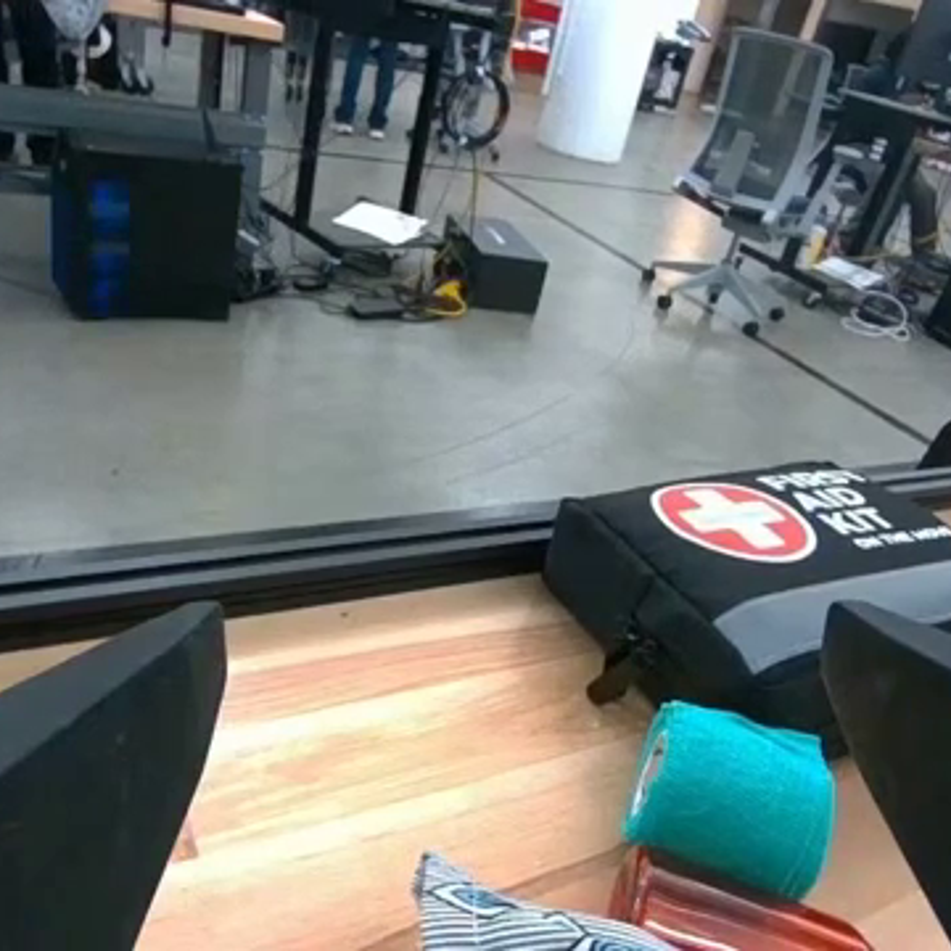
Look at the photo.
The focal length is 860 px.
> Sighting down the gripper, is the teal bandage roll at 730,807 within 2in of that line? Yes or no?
No
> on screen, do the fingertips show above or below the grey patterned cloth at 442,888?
In the photo, the fingertips are above the grey patterned cloth at 442,888.
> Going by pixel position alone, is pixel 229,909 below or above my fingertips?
Pixel 229,909 appears below the fingertips in the picture.
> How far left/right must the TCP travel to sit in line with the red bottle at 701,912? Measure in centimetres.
5.7cm to the right, roughly.
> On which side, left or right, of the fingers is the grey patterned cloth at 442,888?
For the grey patterned cloth at 442,888, it's left.
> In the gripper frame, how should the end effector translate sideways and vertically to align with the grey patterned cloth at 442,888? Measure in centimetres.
Shift 1.3cm to the left and 9.8cm down.
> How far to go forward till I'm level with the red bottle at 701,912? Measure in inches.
That'd be 3.2in.
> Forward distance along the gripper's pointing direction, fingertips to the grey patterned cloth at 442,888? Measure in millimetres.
Looks like 55mm.
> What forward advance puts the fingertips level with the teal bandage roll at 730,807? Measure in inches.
Something like 4.2in.
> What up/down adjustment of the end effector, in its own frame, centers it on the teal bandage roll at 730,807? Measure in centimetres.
Go 11.9cm down.
